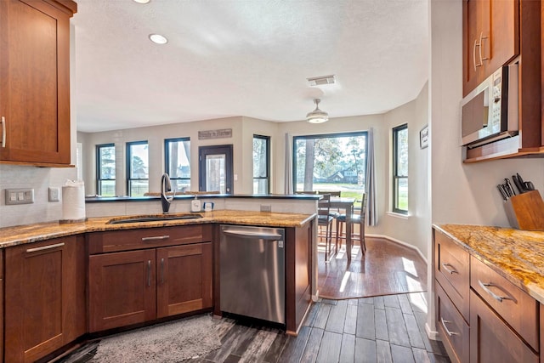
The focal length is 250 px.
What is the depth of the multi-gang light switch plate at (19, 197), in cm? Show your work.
Edge pixels: (5, 197), (34, 195)
Real span ≈ 21.7 cm
Span in pixels = sqrt((34 - 5)^2 + (197 - 195)^2) = 29 px
Distance = focal length * real span / span in pixels = 250 * 21.7 / 29 = 187.1 cm
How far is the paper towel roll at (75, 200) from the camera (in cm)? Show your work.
Edge pixels: (73, 180), (73, 221)
Real span ≈ 32.6 cm
Span in pixels = 221 - 180 = 41 px
Distance = focal length * real span / span in pixels = 250 * 32.6 / 41 = 198.8 cm
